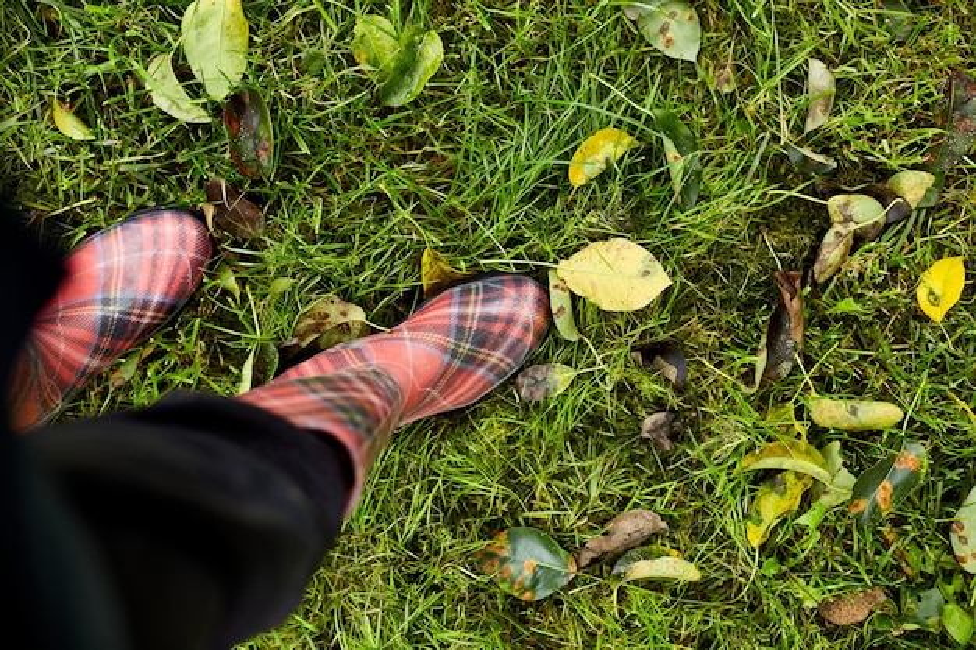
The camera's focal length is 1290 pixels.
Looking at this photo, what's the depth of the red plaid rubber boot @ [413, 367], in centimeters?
98.8
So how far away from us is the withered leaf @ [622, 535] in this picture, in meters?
1.026
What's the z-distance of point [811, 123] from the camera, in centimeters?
99.7
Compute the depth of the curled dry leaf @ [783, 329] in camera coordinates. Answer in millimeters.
1015
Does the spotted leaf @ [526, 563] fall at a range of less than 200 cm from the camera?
Yes
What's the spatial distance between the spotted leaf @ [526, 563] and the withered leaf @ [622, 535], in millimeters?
80
